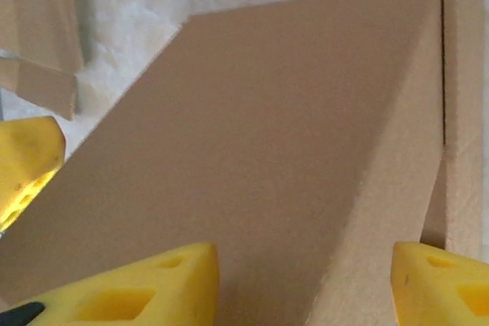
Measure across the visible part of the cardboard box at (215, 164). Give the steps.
True size: about 18.7 cm
Edge pixels: (66, 164), (480, 164)
Apparent size = 480 - 66 = 414 px
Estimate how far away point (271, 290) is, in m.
0.096
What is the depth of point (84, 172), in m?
0.165
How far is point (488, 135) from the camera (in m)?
0.189
